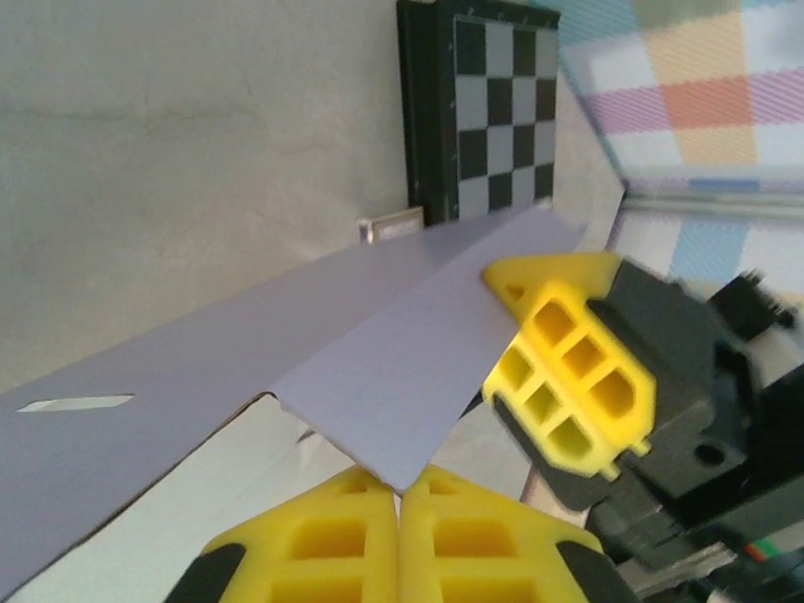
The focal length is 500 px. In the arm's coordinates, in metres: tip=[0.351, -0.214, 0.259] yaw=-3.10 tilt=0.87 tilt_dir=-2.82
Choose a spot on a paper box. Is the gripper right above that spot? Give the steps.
Paper box: pixel (378, 364)
Where the gripper would land: (39, 302)
Offset right in the picture: about 0.012 m
Offset up in the picture: about 0.018 m (measured in the arm's xy plane; from this camera angle, the point appears below the landing spot)
Picture right, in the arm's axes = (cos(yaw), sin(yaw)) = (cos(-3.10), sin(-3.10)) = (-0.999, -0.042)
Picture up, in the arm's axes = (-sin(yaw), cos(yaw)) = (0.042, -0.999)
Move = offset right * picture right + offset up * picture up = 0.012 * (-0.999, -0.042) + 0.018 * (0.042, -0.999) = (-0.011, -0.018) m
New position = tip + move = (0.351, -0.214) + (-0.011, -0.018) = (0.340, -0.232) m
Distance to move = sqrt((-0.011)^2 + (-0.018)^2) = 0.021 m
Lined up (within 0.02 m)? 0.021 >= 0.02, so no
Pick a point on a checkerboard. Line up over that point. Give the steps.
Checkerboard: pixel (496, 102)
Where the gripper would land: (39, 302)
Offset right in the picture: about 0.331 m
Offset up in the picture: about 0.122 m
Picture right, in the arm's axes = (cos(yaw), sin(yaw)) = (cos(-3.10), sin(-3.10)) = (-0.999, -0.042)
Picture up, in the arm's axes = (-sin(yaw), cos(yaw)) = (0.042, -0.999)
Move = offset right * picture right + offset up * picture up = 0.331 * (-0.999, -0.042) + 0.122 * (0.042, -0.999) = (-0.326, -0.136) m
New position = tip + move = (0.351, -0.214) + (-0.326, -0.136) = (0.025, -0.350) m
Distance to move = sqrt((-0.326)^2 + (-0.136)^2) = 0.353 m
Lined up before moving (within 0.02 m)? 0.353 >= 0.02, so no
